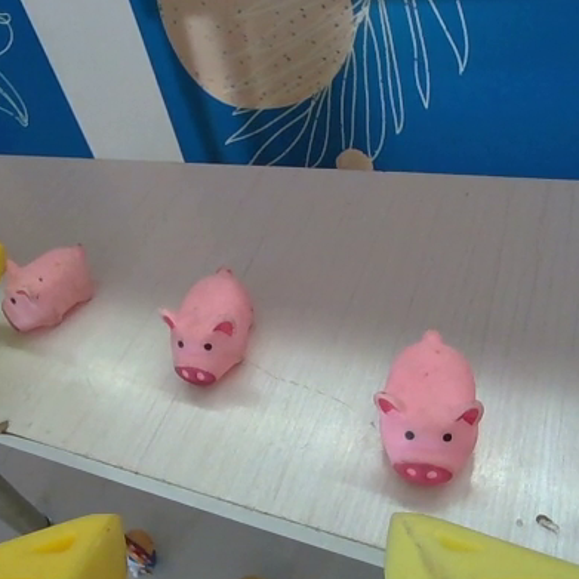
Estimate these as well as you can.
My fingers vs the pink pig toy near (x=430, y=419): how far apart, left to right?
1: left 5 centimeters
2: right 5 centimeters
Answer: 2
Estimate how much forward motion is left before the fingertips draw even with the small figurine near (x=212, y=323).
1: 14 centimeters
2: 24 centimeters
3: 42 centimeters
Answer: 1
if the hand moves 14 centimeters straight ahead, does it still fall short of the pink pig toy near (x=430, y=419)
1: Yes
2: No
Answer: 2
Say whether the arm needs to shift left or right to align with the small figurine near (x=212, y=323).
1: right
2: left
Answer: 2
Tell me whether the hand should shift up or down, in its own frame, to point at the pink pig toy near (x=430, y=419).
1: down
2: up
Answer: 1
